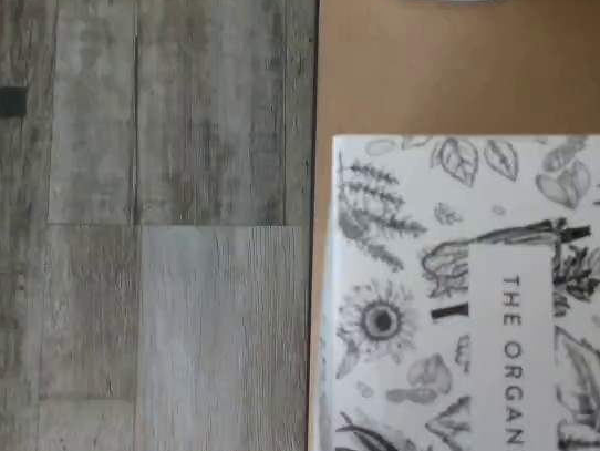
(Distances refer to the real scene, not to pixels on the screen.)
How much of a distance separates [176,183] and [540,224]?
289 millimetres

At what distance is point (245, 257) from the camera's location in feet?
1.244

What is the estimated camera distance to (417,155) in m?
0.125

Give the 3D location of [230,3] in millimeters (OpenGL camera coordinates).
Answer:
(-41, 130, -397)

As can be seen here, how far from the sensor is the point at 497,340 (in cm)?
11.7

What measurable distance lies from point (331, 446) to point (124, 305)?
0.276m

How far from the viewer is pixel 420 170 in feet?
0.407

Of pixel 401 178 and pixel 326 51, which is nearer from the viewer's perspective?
pixel 401 178

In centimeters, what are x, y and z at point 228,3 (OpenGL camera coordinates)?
(-4.2, 13.0, -39.7)

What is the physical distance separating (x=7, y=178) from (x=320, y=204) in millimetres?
194

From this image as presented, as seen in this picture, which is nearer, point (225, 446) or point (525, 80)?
point (525, 80)

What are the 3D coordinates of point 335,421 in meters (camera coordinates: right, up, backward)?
(0.007, -0.036, -0.121)

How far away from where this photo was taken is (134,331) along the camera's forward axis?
37.5 centimetres

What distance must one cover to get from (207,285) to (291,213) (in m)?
0.063

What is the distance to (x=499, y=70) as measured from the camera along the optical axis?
0.312 metres

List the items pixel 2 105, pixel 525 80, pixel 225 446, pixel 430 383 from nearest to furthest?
pixel 430 383 < pixel 525 80 < pixel 225 446 < pixel 2 105

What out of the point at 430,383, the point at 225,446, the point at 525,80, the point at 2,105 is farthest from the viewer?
the point at 2,105

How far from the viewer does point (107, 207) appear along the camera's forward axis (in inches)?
15.10

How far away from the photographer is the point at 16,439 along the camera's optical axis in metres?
0.370

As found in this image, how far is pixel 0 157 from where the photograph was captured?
388mm

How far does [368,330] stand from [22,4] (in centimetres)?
36.1

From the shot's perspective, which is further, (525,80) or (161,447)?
(161,447)
